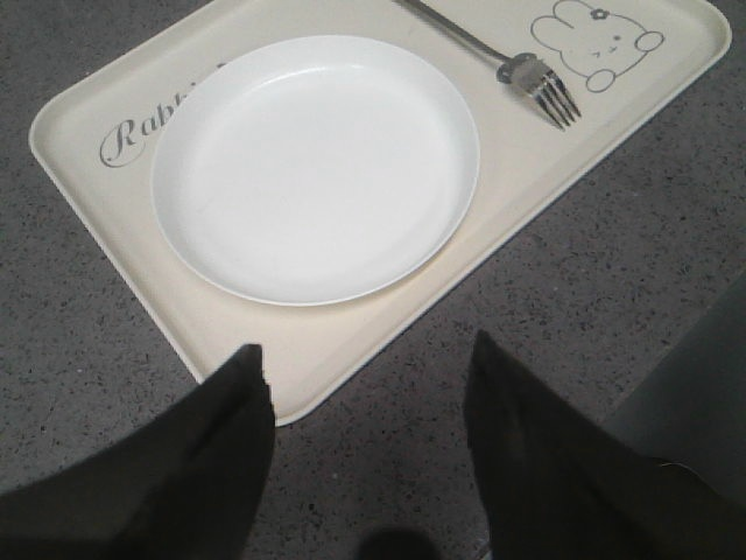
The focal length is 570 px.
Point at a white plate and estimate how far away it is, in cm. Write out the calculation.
Location: (317, 166)
Edges: (153, 170), (477, 170)
Apparent span = 477 - 153 = 324 px
Actual span: about 18.4 cm
Depth = focal length * actual span / apparent span = 570 * 18.4 / 324 = 32.4 cm
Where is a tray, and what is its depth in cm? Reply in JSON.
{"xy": [94, 134], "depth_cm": 36.9}
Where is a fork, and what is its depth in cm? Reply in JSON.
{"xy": [521, 70], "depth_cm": 34.9}
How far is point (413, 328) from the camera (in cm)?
29.0
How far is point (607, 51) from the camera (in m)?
0.362
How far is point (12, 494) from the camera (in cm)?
6.6
